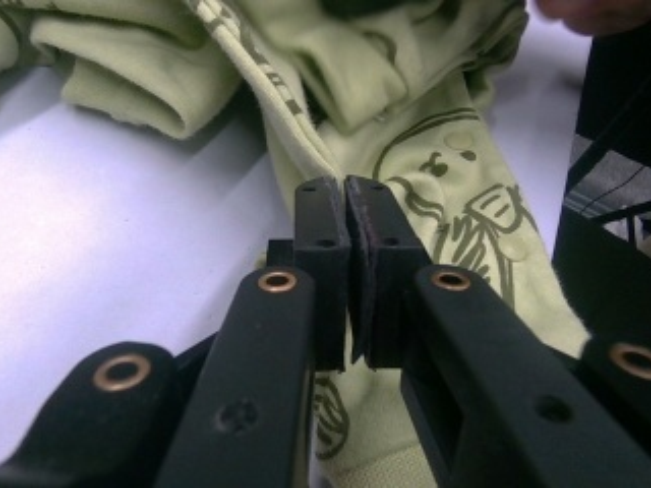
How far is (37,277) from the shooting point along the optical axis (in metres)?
0.106

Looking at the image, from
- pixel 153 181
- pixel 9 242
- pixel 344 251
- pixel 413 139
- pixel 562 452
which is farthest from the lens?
pixel 413 139

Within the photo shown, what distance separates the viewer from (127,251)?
11.4 centimetres

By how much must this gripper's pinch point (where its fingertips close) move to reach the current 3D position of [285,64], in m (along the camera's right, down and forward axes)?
(-0.013, -0.043, 0.008)

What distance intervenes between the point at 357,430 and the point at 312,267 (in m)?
0.040

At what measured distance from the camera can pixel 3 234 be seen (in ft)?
0.359

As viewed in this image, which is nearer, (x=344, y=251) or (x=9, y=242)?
(x=344, y=251)

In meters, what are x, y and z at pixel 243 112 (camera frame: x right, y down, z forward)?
(-0.029, -0.046, 0.155)

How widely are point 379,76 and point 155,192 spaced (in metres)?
0.073

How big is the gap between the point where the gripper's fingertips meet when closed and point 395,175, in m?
0.044

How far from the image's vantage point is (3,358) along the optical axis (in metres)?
0.096

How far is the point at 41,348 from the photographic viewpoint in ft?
0.324

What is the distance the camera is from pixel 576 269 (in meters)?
0.244

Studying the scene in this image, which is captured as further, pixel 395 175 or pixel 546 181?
pixel 546 181

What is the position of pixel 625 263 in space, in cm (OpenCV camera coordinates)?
(17.4, 1.1, 25.8)

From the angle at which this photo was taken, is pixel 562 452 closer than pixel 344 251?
Yes

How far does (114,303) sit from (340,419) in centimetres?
6.1

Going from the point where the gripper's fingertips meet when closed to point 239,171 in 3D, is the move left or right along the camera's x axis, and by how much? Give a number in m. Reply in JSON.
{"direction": "left", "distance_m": 0.030}

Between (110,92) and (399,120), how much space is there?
9.3 cm

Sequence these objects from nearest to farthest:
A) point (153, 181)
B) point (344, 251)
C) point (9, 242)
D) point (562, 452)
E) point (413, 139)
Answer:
point (562, 452), point (344, 251), point (9, 242), point (153, 181), point (413, 139)

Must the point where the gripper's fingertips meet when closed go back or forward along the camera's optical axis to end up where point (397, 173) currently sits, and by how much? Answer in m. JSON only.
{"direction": "forward", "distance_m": 0.036}

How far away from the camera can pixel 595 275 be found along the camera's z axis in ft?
0.803

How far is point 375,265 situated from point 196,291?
5.4 centimetres

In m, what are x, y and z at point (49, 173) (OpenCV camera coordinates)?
(-0.079, -0.020, 0.123)

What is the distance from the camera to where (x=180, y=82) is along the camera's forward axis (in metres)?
0.123

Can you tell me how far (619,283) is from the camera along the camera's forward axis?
24.6cm

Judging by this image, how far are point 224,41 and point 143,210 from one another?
5.3 cm
